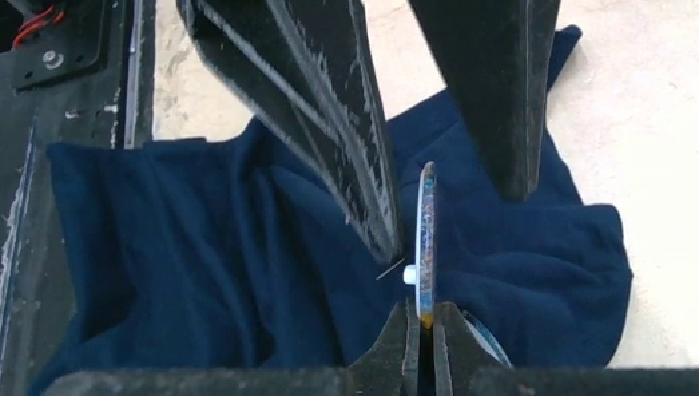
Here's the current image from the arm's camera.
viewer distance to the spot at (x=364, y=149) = 13.0 centimetres
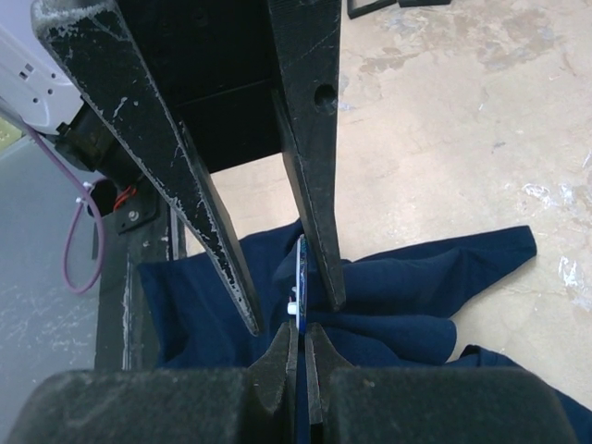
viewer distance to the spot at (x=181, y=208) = 13.4 centimetres
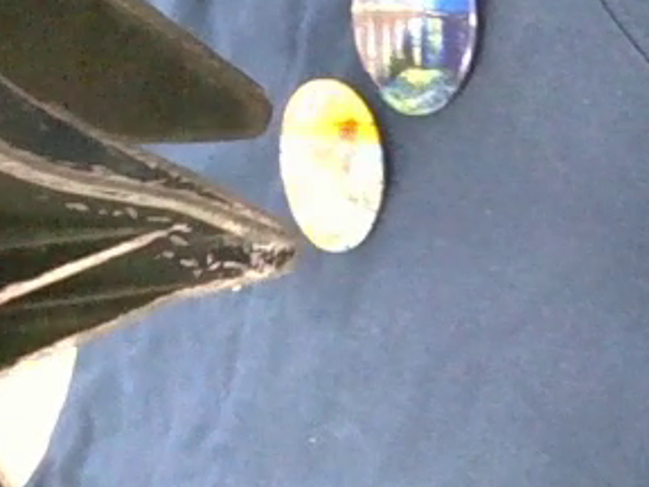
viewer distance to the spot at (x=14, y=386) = 46.4 centimetres
